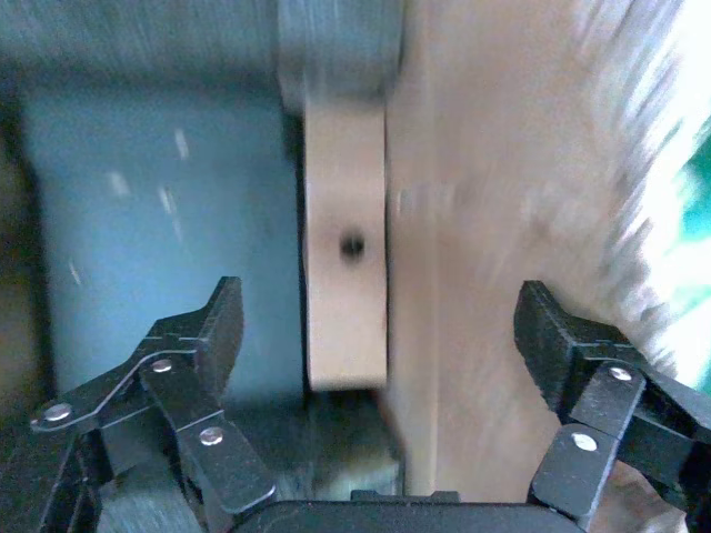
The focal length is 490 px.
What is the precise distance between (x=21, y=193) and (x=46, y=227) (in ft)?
0.085

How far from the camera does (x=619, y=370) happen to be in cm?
10.7

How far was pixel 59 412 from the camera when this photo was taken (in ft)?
0.305

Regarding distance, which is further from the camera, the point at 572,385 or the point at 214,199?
the point at 214,199

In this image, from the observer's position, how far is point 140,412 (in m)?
0.098

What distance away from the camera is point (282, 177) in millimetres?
343

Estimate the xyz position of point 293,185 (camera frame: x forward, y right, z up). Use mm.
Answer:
(345, -44, 57)

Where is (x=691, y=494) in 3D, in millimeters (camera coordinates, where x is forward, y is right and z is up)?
(96, 68, -46)

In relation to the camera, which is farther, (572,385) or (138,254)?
(138,254)

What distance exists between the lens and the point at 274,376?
356mm

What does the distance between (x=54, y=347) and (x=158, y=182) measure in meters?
0.137

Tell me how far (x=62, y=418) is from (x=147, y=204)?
0.884ft

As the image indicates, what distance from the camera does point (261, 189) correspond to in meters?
0.343

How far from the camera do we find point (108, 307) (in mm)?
338

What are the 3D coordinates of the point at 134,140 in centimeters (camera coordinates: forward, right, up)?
(32.6, -14.9, 8.5)

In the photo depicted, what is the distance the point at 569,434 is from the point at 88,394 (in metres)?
0.095

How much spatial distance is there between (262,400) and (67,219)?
0.186 meters

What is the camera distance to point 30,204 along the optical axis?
326 mm

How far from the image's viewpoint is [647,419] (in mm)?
99

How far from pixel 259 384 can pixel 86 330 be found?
127 mm
